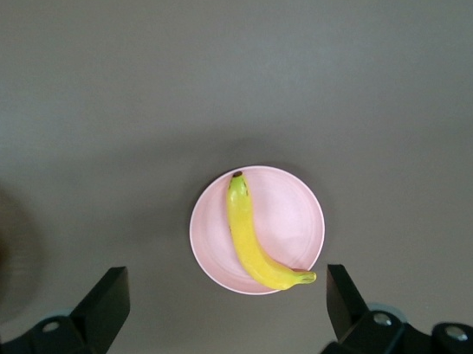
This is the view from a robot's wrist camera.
Prompt: How far is the pink plate @ (215, 243) beyond where the jaws currently end, along the gripper axis? Roughly is fine.
Response: 33 cm

Prompt: Right or left: which way to slide the gripper toward the pink plate @ (215, 243)?
Response: left

